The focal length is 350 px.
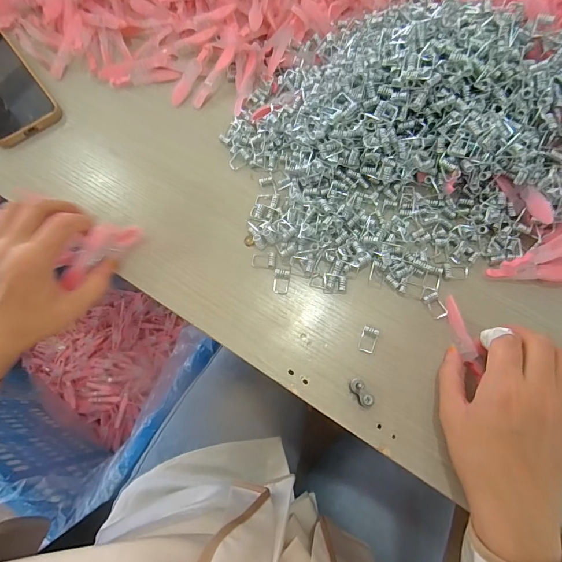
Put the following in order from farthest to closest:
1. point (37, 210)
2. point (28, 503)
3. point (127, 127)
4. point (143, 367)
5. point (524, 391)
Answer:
point (143, 367), point (28, 503), point (127, 127), point (37, 210), point (524, 391)

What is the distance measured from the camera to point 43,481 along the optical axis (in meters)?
0.599

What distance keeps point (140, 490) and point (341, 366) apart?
318mm

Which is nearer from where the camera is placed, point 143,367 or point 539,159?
point 539,159

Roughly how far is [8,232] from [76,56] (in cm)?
25.4

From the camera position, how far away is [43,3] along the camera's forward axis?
41.4cm

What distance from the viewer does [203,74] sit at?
40.1 centimetres

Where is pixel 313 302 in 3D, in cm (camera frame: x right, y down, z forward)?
(2.9, 1.9, 32.3)

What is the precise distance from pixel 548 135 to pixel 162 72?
0.397 metres

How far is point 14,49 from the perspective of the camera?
1.373 ft

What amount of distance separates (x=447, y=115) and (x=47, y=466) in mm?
881

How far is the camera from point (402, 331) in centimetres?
31.4

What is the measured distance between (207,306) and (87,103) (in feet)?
0.930

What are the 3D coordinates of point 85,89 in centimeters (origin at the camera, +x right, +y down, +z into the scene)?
(-22.6, -22.1, 40.7)

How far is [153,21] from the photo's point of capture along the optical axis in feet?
1.350

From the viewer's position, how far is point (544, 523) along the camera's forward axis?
8.70 inches

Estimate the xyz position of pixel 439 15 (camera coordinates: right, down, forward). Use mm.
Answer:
(144, -241, 321)

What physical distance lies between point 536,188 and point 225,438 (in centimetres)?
44.1

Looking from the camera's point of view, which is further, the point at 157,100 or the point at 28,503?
the point at 28,503

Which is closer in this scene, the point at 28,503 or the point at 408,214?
the point at 408,214

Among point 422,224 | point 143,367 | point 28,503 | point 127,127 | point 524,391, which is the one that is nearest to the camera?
point 524,391

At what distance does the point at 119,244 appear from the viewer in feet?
1.083

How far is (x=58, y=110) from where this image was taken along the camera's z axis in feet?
1.279
